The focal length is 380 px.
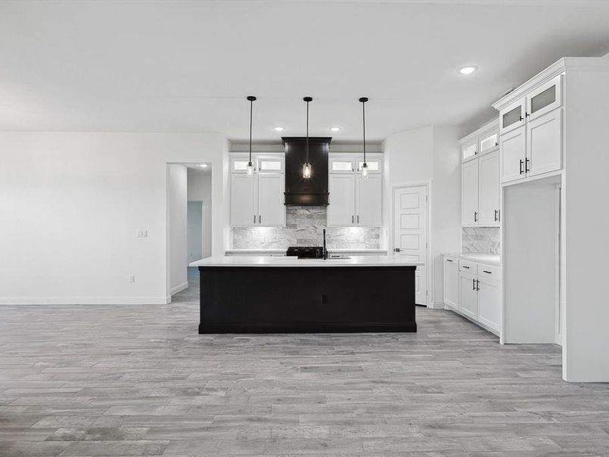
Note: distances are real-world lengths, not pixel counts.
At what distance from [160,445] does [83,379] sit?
1.49 meters

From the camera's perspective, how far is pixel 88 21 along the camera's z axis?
3.20 m

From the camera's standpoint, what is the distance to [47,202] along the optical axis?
674 centimetres

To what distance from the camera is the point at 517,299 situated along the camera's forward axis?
424 cm

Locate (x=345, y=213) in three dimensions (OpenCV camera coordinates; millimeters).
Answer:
(798, -289, 7425)

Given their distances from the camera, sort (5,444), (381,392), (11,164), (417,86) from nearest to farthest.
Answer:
(5,444) < (381,392) < (417,86) < (11,164)

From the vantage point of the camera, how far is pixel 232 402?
2885 mm

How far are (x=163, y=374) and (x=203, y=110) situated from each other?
3650mm

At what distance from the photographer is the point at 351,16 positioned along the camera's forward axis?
3058 millimetres

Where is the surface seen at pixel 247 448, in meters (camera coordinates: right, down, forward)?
(-0.34, 1.32, 2.29)

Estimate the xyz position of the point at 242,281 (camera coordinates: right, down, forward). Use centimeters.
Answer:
(-78, 67, 484)

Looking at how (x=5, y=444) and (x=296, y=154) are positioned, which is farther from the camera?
(x=296, y=154)

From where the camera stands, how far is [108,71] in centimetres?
420

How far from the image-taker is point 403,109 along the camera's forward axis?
215 inches

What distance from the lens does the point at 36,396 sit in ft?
9.93

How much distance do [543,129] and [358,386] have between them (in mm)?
2839

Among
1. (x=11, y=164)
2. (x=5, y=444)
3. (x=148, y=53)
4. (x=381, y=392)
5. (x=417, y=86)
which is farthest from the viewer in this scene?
(x=11, y=164)

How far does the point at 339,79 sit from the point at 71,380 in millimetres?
3988

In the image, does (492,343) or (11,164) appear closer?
(492,343)

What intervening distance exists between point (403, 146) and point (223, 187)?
328 cm

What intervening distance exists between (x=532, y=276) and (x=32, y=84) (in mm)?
6241

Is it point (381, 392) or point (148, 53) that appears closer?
point (381, 392)

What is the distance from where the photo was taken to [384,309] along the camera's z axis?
4838mm
